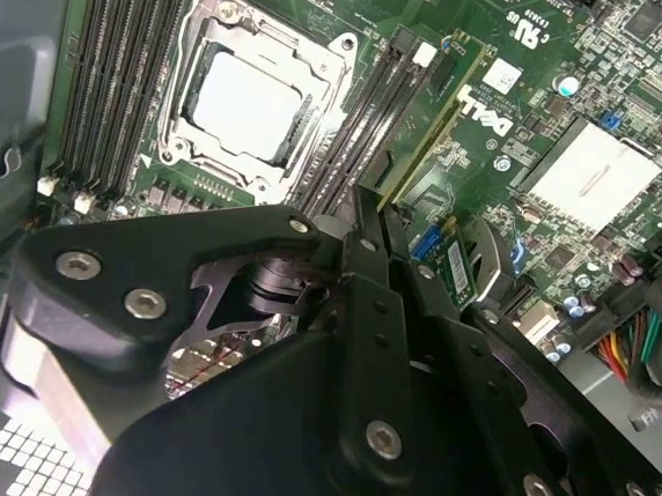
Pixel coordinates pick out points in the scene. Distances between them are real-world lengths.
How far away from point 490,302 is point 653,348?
0.11 metres

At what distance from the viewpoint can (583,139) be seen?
199 millimetres

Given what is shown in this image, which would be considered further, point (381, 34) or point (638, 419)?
point (638, 419)

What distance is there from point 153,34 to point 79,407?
0.19m

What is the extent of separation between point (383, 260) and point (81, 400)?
8.0 cm

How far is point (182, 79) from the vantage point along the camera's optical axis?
212mm

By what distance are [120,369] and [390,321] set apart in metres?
0.05

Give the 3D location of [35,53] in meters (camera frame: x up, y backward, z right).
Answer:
(0.089, -0.208, -0.136)

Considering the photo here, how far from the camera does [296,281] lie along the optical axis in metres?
0.11

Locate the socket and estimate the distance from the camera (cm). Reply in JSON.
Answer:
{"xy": [251, 91], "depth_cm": 20.9}

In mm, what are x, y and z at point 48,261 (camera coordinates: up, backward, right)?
(-2, -69, -43)

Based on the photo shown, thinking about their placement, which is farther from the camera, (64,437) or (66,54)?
(66,54)

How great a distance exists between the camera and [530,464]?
0.07 m

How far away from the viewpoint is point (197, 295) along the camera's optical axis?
0.10 m

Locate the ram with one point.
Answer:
[431,139]

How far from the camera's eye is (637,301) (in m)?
0.23

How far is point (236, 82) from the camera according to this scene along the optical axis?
207mm

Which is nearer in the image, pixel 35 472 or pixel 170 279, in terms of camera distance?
pixel 170 279

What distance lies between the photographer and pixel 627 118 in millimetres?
204
